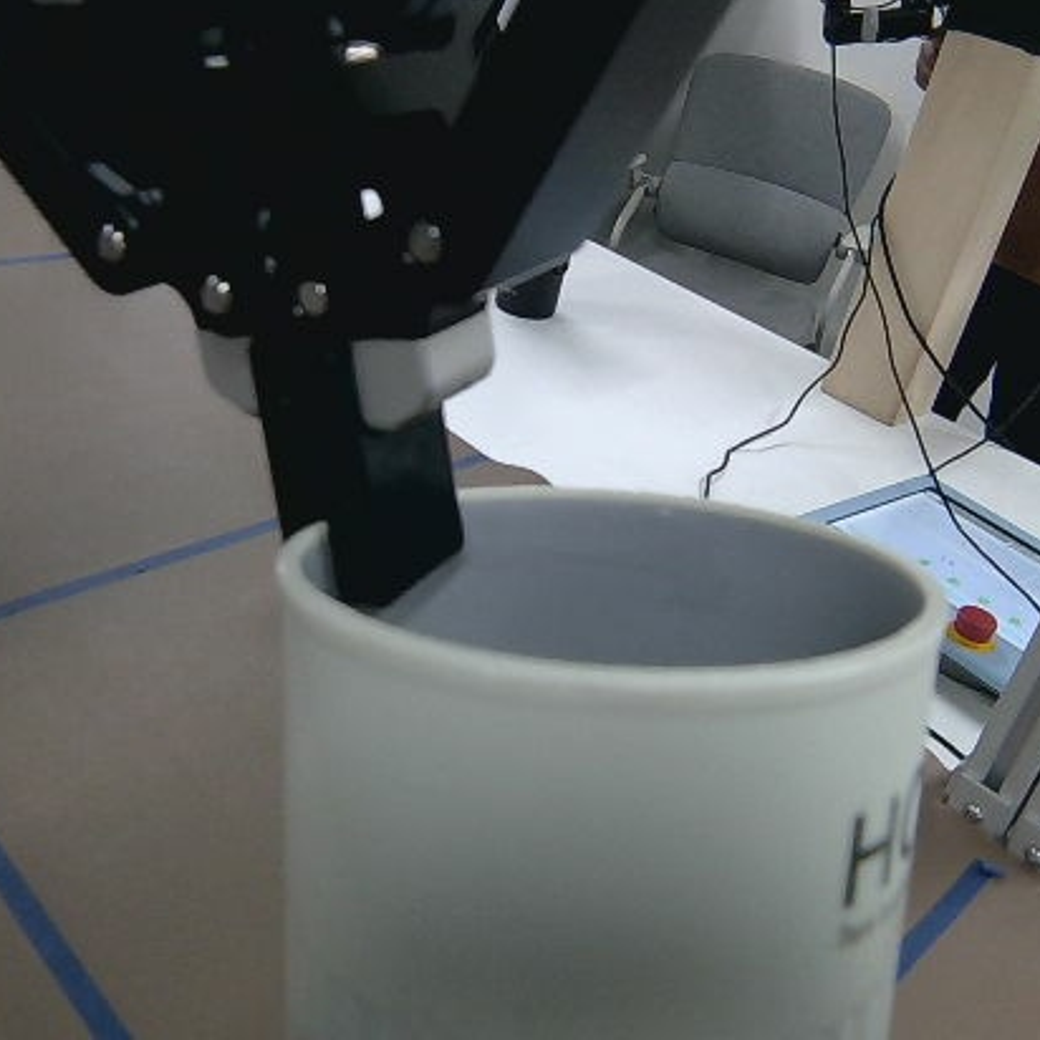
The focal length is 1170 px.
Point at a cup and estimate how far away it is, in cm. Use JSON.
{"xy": [602, 776], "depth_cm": 13.5}
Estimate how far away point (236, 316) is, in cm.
18.5
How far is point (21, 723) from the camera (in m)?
0.515
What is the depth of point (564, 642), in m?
0.207
